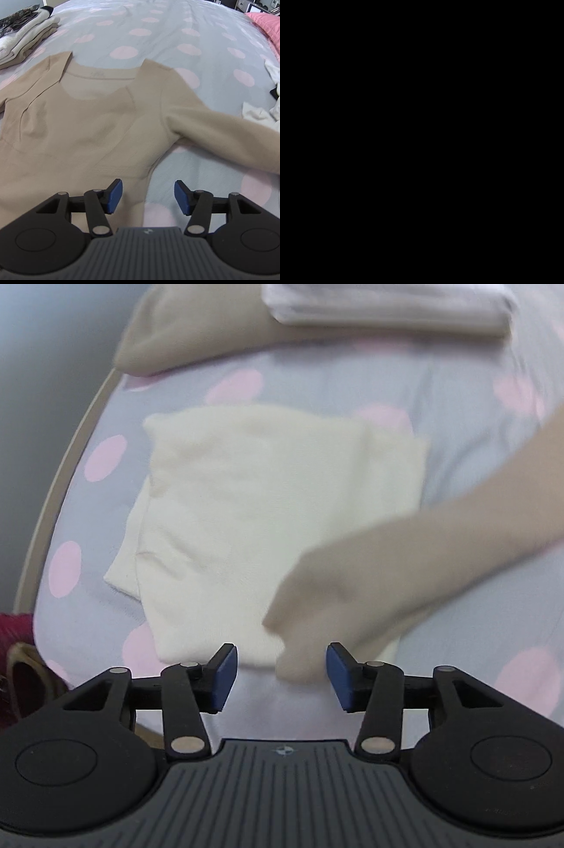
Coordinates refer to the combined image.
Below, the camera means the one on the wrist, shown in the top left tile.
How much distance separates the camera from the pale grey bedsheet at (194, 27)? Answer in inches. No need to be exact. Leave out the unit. 19
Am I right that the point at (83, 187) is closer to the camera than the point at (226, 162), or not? yes
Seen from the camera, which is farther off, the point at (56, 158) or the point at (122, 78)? point at (122, 78)
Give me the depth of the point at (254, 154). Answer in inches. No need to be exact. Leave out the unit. 7
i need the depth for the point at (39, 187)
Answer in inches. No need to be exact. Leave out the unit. 8
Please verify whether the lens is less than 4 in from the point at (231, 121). no
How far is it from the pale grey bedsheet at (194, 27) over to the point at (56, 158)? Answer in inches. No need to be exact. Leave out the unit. 25
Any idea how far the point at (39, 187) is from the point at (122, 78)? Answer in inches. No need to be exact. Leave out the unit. 10
